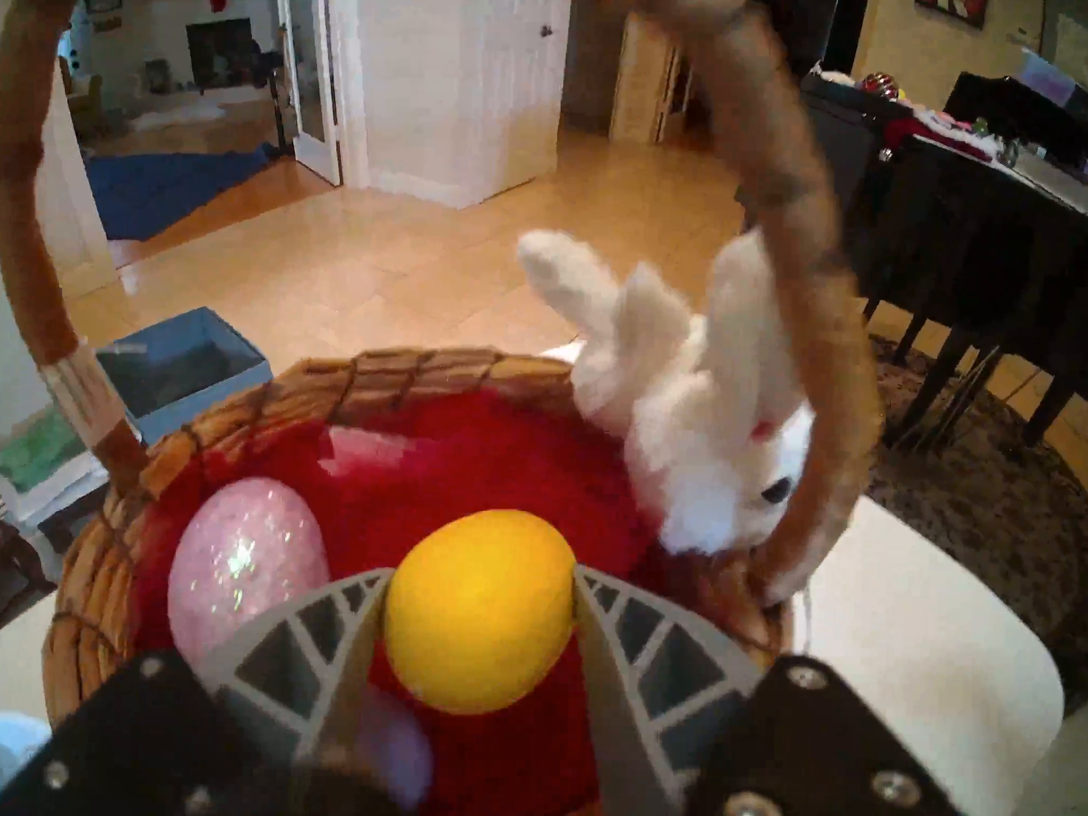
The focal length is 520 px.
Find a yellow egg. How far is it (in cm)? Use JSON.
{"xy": [480, 598], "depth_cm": 10.4}
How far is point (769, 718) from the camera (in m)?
0.063
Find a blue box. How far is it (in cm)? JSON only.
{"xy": [194, 361], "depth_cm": 141.3}
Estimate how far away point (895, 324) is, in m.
2.181
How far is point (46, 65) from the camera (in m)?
0.081
